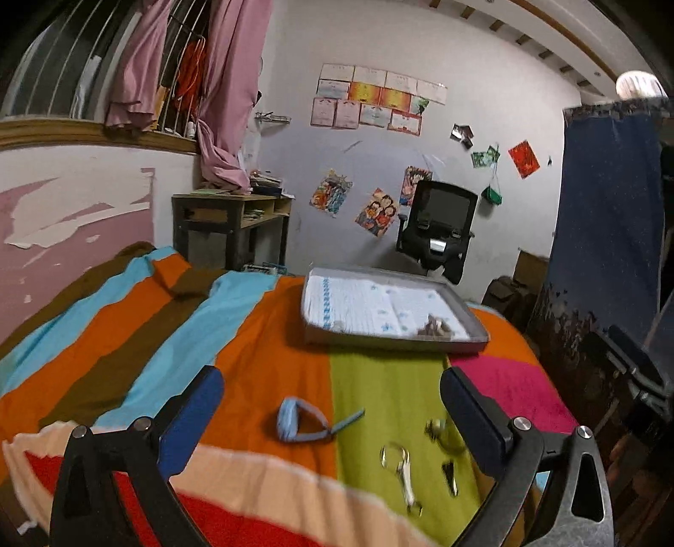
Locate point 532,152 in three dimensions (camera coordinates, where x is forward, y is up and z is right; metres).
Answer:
(1.919, 1.301, 2.004)

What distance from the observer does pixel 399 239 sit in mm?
1974

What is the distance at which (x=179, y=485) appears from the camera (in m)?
0.175

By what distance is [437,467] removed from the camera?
0.267 m

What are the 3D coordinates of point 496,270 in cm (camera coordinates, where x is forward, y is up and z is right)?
(229.1, 6.3, 160.4)

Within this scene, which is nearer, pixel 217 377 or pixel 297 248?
pixel 217 377

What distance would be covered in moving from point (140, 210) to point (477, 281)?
269.4cm

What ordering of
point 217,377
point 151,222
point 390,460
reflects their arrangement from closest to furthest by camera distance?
point 217,377, point 390,460, point 151,222

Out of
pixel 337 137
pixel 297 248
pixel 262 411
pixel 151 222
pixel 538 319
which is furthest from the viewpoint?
pixel 297 248

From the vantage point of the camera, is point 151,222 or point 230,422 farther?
point 151,222

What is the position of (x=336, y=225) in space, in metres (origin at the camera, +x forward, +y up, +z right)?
(2.274, 0.425, -0.003)

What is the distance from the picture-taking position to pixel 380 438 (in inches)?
11.43

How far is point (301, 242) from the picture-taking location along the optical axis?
232.4 centimetres

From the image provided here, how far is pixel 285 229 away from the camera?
2219 mm

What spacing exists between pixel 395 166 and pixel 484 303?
1349 millimetres

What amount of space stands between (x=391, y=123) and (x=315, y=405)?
2.303m

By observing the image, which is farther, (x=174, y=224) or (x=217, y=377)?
(x=174, y=224)

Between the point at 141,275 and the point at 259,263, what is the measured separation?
5.385 feet

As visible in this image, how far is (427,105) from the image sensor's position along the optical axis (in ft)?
6.259

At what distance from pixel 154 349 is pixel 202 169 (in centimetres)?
111.1

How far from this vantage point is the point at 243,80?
3.974 feet

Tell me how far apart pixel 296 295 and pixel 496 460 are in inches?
20.66

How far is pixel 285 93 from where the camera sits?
1.938m
